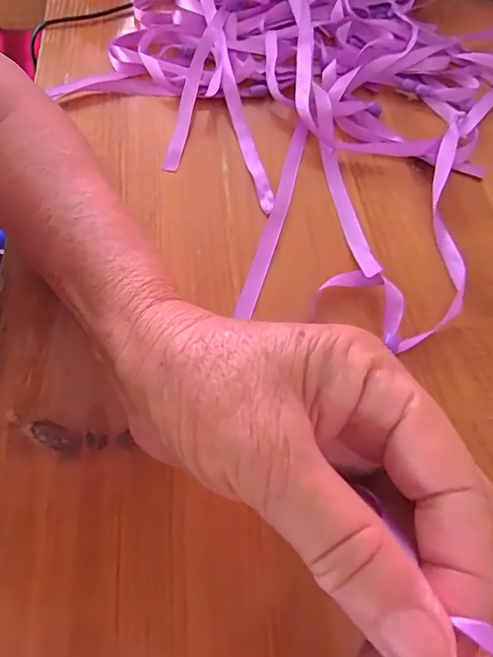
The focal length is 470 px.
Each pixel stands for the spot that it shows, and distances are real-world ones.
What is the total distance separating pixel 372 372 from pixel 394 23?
0.342 m

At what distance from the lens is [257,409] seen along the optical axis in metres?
0.135

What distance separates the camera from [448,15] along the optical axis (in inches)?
15.56

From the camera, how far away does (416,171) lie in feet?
1.033

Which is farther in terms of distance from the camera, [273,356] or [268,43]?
[268,43]

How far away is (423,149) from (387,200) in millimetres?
47

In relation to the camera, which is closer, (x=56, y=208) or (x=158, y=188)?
(x=56, y=208)

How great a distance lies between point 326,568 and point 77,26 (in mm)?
418

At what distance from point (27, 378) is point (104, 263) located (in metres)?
0.103

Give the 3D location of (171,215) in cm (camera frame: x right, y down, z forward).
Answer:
(-4.8, -7.2, 28.7)

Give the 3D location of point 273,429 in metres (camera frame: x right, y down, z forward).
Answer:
(0.006, 0.025, 0.132)

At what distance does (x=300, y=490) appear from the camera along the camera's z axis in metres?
0.129

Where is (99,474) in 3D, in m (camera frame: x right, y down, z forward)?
(-0.071, 0.067, 0.229)

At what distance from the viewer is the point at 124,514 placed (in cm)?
22.6

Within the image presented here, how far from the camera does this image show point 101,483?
0.228m

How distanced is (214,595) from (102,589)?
48 millimetres

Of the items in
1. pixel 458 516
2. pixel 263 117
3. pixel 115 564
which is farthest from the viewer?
pixel 263 117

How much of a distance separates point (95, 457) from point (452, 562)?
15.6cm

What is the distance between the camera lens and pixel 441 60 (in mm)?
345

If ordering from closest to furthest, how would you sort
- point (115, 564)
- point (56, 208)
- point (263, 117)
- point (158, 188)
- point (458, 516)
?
point (458, 516) → point (56, 208) → point (115, 564) → point (158, 188) → point (263, 117)

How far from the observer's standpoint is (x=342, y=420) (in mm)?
146

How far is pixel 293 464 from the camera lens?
0.131 metres

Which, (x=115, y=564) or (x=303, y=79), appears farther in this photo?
(x=303, y=79)
